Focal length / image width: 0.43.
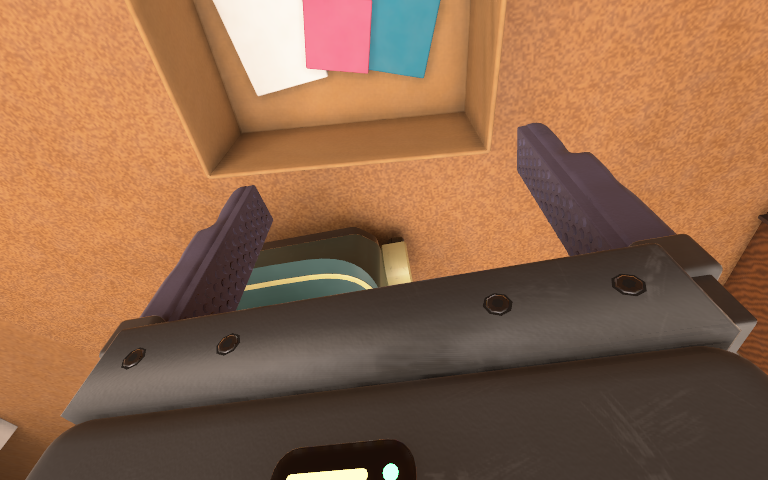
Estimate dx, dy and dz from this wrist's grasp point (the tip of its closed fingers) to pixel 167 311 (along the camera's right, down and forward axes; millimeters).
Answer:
(-61, 47, -52)

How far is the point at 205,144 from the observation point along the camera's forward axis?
0.559 metres

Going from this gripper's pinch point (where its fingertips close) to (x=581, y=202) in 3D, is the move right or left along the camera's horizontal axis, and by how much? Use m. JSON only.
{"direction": "right", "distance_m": 0.053}

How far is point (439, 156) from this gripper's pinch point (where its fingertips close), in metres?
0.423

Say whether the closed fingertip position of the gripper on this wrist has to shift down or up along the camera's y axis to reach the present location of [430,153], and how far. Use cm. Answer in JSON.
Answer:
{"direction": "up", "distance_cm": 11.0}

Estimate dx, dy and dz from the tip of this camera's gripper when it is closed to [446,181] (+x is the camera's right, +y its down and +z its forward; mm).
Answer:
(141, -105, 634)

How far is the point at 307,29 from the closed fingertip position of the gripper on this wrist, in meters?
0.546

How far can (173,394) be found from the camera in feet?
0.199

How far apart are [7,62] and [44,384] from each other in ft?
4.106

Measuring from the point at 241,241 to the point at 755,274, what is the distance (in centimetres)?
128.9

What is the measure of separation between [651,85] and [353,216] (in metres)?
0.652

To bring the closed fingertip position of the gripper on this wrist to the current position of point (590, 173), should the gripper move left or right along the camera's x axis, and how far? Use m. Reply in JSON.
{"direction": "right", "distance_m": 0.060}

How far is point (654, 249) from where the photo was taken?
0.198 ft

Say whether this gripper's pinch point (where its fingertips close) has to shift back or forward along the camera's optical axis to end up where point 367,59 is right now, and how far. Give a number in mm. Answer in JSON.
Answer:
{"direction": "forward", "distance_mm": 454}

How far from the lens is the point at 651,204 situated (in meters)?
0.833

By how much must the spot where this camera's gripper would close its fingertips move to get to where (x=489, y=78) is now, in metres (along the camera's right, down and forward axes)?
(0.150, -0.203, 0.346)

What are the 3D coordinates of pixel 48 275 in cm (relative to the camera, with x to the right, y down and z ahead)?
(-91.3, 9.7, 94.8)

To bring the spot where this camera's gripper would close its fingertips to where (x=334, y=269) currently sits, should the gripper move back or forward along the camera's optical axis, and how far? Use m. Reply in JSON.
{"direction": "forward", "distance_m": 0.458}

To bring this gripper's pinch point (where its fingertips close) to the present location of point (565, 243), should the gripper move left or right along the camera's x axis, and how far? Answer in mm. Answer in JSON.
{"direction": "right", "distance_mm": 56}

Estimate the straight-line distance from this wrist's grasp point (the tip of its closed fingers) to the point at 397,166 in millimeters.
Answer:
623
